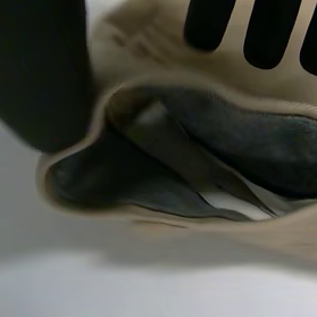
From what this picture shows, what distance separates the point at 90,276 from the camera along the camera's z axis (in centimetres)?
15.0

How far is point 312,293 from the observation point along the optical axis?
184mm

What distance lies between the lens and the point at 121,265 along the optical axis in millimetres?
155

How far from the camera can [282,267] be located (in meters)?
0.18

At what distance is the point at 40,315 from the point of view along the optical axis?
5.68 inches

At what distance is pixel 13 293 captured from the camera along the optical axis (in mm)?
144

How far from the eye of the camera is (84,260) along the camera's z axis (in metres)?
0.15

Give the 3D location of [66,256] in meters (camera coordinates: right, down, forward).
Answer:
(-0.029, 0.031, 0.150)

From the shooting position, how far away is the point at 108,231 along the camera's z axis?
0.16 m

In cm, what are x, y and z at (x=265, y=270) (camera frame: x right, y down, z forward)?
(4.3, 4.5, 17.7)

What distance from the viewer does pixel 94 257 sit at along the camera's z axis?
0.15m
